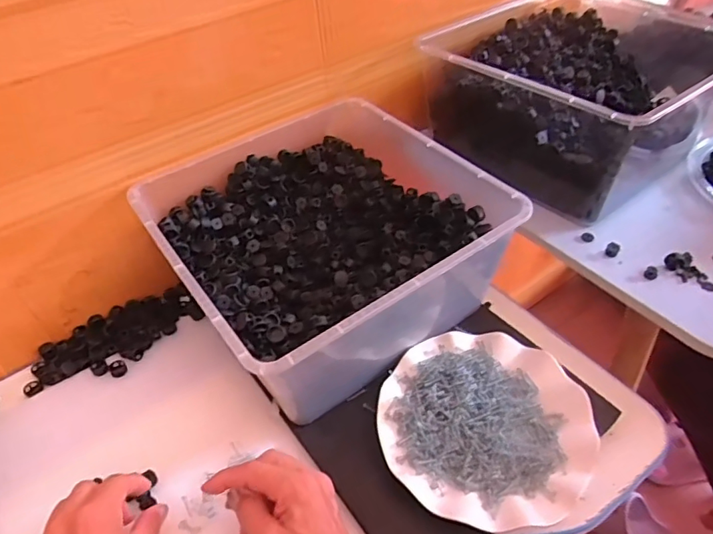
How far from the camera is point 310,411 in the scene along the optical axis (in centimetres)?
48.8

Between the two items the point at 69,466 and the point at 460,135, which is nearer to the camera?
the point at 69,466

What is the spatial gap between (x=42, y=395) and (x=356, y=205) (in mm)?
399

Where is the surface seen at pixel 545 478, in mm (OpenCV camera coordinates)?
(155, 173, 431)

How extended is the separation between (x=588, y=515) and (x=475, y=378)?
0.469ft

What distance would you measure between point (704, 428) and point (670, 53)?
0.571m

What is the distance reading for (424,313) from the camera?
553mm

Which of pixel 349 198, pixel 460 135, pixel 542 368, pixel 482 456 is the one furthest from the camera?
pixel 460 135

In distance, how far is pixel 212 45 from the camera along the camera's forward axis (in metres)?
0.541

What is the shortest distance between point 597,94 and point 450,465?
0.492 m

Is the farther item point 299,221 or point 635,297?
point 299,221

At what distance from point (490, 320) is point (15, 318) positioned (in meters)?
0.512

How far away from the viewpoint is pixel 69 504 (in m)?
0.391

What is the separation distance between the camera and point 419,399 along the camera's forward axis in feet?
1.582

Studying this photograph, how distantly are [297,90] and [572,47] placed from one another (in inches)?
15.34

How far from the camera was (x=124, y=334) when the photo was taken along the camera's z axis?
599 millimetres

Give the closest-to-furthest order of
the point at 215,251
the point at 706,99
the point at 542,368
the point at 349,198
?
the point at 542,368
the point at 215,251
the point at 349,198
the point at 706,99

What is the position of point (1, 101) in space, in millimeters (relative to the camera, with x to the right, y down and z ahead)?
(-324, -151, 482)

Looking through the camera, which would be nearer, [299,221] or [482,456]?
[482,456]

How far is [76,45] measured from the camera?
0.493 meters

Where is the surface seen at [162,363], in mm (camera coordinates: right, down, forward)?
(-212, 105, 576)

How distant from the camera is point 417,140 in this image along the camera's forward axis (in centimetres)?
58.8

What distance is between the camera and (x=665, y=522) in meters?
1.005
